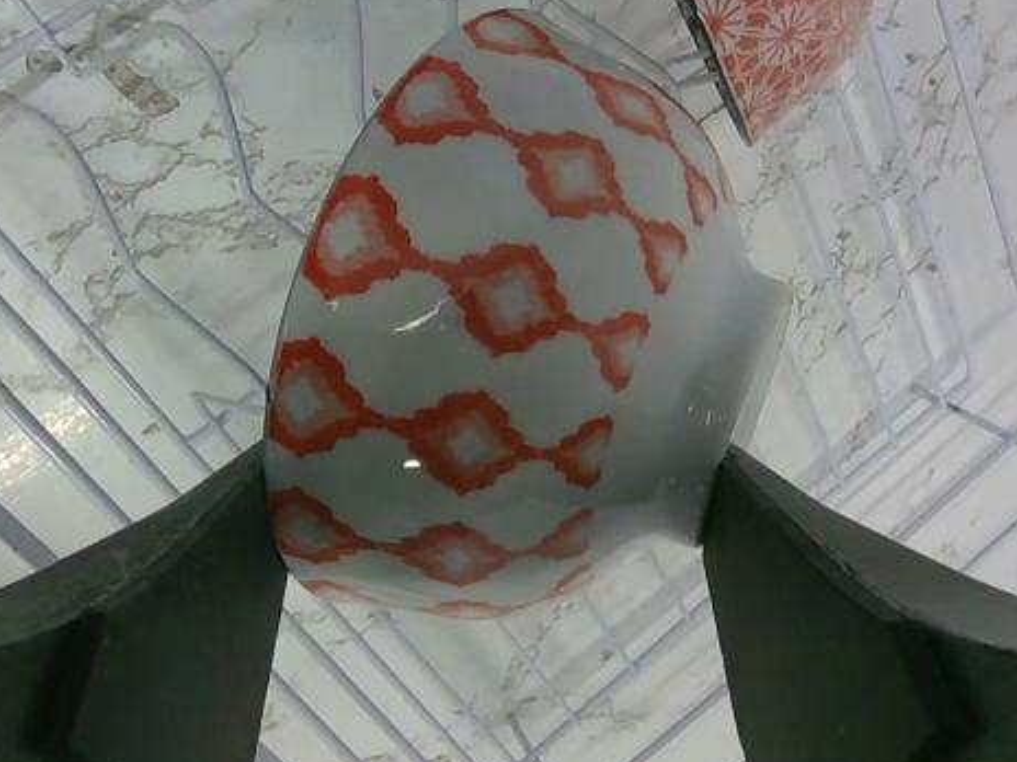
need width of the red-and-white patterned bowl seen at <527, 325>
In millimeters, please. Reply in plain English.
A gripper closing on the red-and-white patterned bowl seen at <527, 325> needs an opening of about 69 mm.
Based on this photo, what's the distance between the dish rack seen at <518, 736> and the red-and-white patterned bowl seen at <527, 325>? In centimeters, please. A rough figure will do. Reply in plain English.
Going straight from the dish rack seen at <518, 736> to the red-and-white patterned bowl seen at <527, 325> covers 30 cm.
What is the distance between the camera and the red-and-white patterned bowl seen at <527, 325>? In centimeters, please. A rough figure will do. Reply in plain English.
The red-and-white patterned bowl seen at <527, 325> lies at roughly 12 cm from the camera.
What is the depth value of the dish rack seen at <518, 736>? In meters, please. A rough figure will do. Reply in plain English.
The distance between the lens and the dish rack seen at <518, 736> is 0.36 m.
